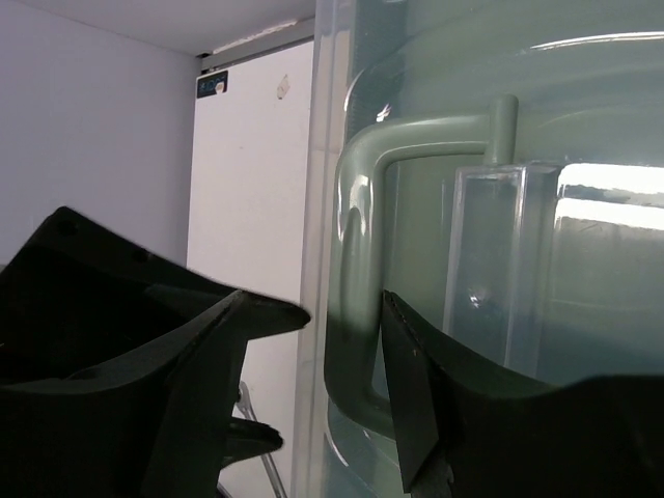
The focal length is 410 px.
Point (339, 306) is at a depth of 5.4 in.
Point (140, 141) has a depth from the camera of 28.3 in.
As the crow flies, point (339, 306) to point (94, 155) is 27.3 in.
The camera is separated from point (203, 270) by 28.5 in.
